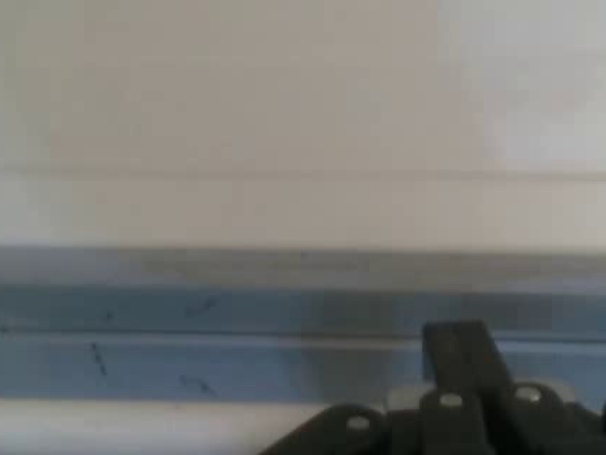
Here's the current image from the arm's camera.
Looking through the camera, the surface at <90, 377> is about 52.0 cm away.
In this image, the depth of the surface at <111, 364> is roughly 52.1 cm.
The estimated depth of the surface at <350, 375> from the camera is 51.7 cm.
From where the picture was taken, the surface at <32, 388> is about 52.0 cm away.
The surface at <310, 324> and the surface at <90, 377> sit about 13.7 cm from each other.
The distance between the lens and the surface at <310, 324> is 50.2 cm.
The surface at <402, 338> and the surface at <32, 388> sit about 22.4 cm from each other.
